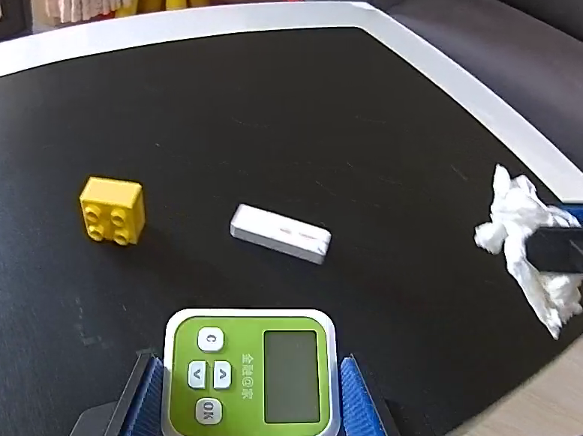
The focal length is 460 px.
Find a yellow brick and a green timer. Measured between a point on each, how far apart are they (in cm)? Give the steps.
Yellow brick: at (111, 205), depth ≈ 24.5 cm
Green timer: at (248, 377), depth ≈ 11.8 cm
Gap across the image ≈ 9.7 cm
Depth gap = 24.5 − 11.8 = 12.7 cm
Distance = √(gap across the image² + depth gap²) = √(9.7² + 12.7²) = 16.0 cm
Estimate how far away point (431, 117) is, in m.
0.403
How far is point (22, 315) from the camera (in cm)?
23.0
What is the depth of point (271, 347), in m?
0.122
